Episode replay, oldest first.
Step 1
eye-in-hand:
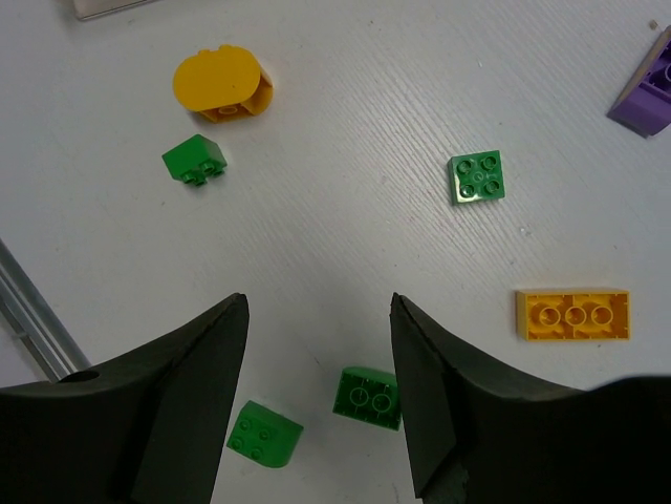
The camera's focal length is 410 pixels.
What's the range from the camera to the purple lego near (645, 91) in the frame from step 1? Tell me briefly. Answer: Looks like 25.5 cm.
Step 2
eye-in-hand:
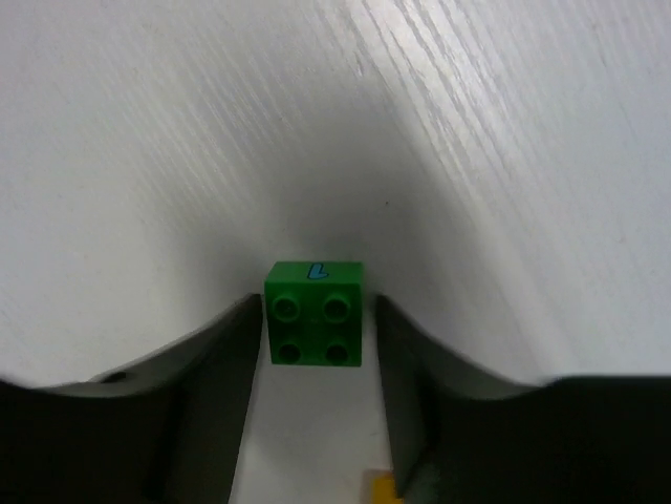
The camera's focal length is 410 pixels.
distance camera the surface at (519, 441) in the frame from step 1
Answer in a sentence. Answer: The surface at (519, 441) in the frame from step 1 sits about 5.2 cm away.
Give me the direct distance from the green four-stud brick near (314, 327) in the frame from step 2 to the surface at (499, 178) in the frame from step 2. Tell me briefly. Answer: Roughly 7.8 cm in a straight line.
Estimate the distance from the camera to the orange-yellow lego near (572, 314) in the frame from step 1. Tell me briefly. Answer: 27.0 cm from the camera.
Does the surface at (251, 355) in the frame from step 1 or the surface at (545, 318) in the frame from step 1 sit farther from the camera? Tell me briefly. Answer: Farther: the surface at (251, 355) in the frame from step 1
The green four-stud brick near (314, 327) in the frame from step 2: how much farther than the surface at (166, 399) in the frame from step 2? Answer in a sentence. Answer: I'd say 7.2 cm.
